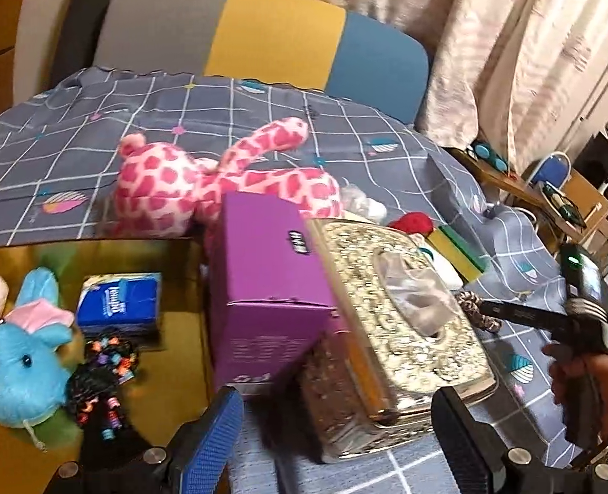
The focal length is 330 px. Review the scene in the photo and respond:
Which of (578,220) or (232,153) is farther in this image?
(578,220)

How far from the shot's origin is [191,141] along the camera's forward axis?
0.551 m

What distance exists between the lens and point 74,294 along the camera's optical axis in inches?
9.89

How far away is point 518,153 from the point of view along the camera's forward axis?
1386 mm

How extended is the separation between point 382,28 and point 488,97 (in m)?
0.539

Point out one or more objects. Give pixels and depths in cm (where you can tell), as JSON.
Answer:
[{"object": "glittery gold tissue box", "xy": [408, 319], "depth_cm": 19.4}, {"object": "blue plush bunny", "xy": [23, 361]}, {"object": "blue tissue pack", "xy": [121, 303], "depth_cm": 23.2}, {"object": "pink spotted plush", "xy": [218, 182], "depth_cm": 29.4}, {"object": "gold tray", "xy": [176, 387], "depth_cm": 22.1}, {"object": "cluttered desk", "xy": [556, 197], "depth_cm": 149.5}]

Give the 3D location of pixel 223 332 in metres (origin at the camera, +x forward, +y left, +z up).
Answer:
(0.165, 0.043, -0.044)

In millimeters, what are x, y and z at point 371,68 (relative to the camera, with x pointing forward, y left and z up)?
(967, -206, 614)

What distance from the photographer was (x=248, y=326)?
165mm

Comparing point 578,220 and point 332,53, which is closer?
point 332,53

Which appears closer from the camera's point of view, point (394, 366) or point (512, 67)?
point (394, 366)

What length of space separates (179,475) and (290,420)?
0.176 metres

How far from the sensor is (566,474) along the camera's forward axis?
0.152 feet

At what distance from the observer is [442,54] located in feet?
3.154

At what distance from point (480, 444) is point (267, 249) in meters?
0.150

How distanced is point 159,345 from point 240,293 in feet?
0.453

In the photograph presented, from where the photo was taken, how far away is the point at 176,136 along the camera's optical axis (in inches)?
21.68

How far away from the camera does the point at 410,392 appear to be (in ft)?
0.509
